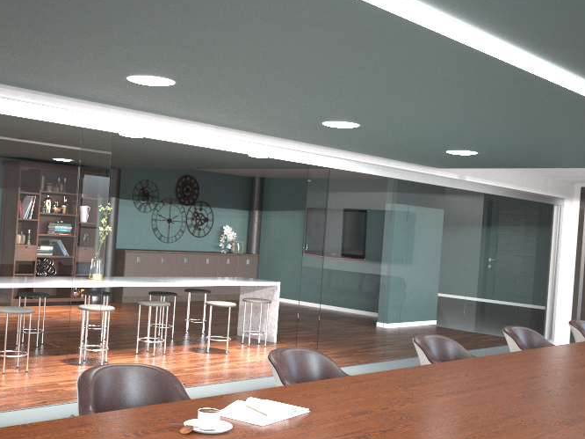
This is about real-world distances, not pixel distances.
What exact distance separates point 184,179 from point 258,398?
10682mm

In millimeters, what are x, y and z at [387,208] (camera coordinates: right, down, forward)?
(917, -109, 7565)

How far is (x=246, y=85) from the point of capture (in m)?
3.99

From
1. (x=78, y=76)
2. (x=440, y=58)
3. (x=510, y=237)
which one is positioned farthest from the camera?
(x=510, y=237)

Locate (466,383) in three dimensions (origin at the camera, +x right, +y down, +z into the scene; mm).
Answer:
(753, 707, 3391)

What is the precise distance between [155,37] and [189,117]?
228 cm

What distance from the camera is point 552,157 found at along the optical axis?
630 centimetres

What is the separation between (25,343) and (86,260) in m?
0.66

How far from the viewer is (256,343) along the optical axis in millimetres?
8777

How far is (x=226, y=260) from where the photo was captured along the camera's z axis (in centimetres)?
1349

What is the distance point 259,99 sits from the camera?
441cm

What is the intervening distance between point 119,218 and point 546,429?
10303 millimetres

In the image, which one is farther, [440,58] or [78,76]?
[78,76]

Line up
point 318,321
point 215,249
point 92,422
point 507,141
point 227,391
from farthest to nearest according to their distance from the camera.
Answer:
point 215,249, point 318,321, point 227,391, point 507,141, point 92,422

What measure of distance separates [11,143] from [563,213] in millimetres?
7977

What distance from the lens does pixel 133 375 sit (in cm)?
292

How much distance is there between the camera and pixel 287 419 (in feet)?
8.20

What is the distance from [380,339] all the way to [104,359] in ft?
8.66

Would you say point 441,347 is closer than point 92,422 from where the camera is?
No

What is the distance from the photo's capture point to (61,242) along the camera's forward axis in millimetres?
4894

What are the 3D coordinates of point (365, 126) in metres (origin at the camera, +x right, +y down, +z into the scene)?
(0.49, -0.62, 5.21)

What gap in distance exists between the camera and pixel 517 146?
577cm

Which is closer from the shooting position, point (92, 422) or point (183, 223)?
point (92, 422)
